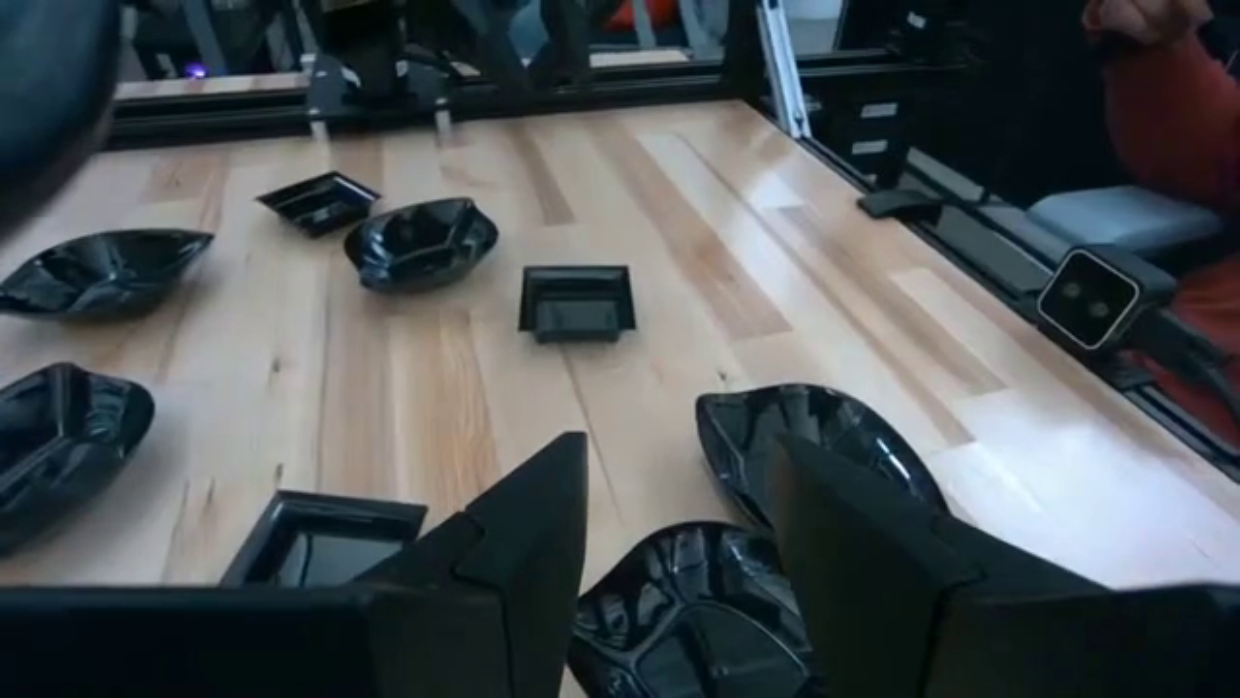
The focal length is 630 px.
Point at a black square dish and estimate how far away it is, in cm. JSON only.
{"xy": [324, 202], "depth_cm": 43.5}
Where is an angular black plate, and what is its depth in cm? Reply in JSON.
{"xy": [105, 278], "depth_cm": 35.4}
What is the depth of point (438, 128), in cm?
56.2
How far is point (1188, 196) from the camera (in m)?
0.61
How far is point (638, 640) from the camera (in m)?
0.20
